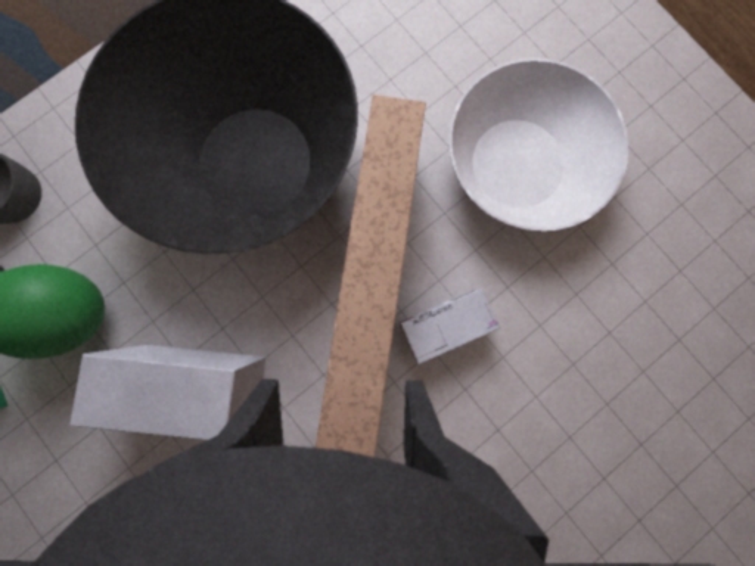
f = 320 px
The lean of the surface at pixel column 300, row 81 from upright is 38°.
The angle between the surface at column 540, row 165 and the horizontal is 0°.
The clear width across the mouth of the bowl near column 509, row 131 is 13.0 cm.
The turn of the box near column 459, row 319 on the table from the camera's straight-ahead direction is 62°.
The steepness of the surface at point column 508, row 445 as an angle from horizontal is 0°.
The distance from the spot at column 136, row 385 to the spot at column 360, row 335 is 14.4 cm.
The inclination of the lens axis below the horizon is 85°.
